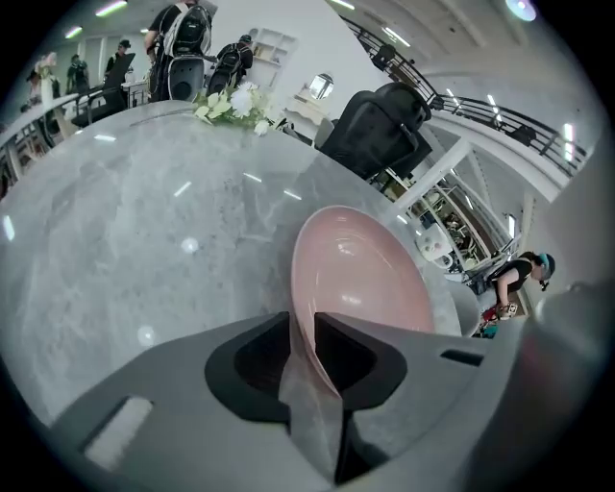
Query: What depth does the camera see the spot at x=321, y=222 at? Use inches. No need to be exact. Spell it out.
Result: eight inches
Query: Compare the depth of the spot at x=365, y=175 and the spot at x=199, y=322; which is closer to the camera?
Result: the spot at x=199, y=322
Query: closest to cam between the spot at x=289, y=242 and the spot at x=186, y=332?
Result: the spot at x=186, y=332
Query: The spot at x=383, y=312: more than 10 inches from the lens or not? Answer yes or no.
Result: no
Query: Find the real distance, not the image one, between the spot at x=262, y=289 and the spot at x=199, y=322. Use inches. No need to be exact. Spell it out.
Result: two inches
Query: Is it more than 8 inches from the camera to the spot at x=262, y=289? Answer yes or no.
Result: no
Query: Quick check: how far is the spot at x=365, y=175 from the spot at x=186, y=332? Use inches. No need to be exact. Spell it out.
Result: thirty-seven inches
